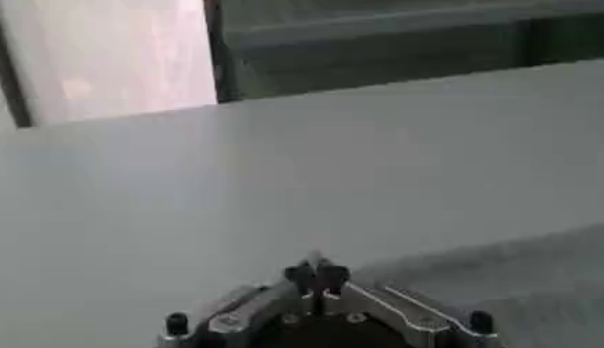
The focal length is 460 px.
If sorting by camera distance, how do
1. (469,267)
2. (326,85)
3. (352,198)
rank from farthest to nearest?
1. (326,85)
2. (352,198)
3. (469,267)

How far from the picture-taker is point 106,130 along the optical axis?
1.240ft

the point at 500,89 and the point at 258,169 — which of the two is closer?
the point at 258,169

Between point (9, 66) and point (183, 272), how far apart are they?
5.073ft

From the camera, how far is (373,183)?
0.29 metres

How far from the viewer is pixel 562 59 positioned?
127.7cm

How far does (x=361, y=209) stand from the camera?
268mm

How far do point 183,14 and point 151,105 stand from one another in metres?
0.33

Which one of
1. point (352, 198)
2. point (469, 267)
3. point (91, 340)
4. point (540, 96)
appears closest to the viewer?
point (91, 340)

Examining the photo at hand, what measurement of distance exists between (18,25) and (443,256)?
1.58 m

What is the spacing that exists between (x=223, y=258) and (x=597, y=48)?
49.27 inches

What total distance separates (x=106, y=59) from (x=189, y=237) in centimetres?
140.5

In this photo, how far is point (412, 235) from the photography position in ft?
0.81

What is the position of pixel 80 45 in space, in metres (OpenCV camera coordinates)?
(-0.715, -0.414, 1.435)

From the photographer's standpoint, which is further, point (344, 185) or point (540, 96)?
point (540, 96)

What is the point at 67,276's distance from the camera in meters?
0.23

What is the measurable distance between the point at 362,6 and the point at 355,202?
33.30 inches

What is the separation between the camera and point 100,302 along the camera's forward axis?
0.21m

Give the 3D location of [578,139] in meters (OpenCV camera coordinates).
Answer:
(0.194, -0.024, 0.327)

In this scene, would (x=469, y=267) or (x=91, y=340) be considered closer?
(x=91, y=340)

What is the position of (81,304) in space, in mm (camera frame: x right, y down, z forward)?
(-104, 61, 213)

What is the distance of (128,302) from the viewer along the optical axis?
0.698 feet

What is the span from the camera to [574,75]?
0.43 meters
